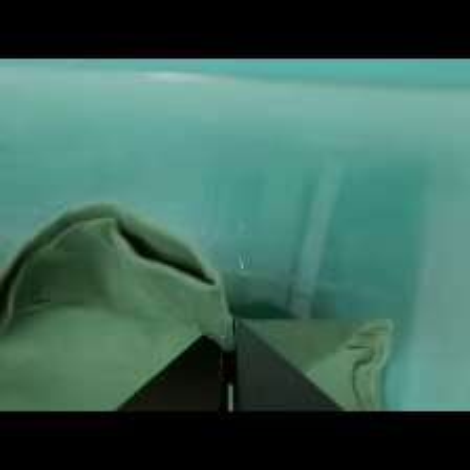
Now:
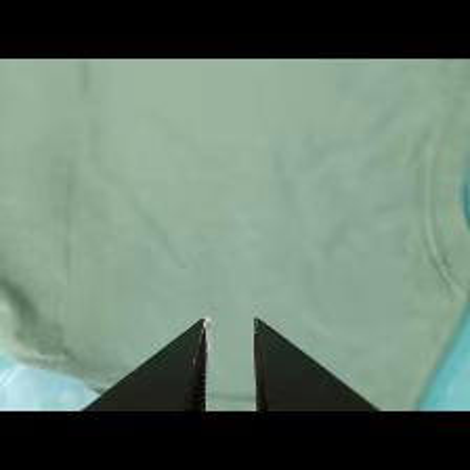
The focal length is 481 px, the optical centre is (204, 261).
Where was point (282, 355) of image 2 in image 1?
on the gripper
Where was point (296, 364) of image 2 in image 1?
on the gripper
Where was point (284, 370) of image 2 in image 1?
on the gripper
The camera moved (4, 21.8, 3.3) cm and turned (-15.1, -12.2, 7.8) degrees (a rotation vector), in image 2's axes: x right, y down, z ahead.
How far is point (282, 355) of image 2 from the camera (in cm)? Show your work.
In image 1: it moves with the camera, so can't triangulate
Depth ≈ 13.2 cm
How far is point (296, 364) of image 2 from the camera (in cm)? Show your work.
In image 1: it moves with the camera, so can't triangulate
Depth ≈ 12.6 cm
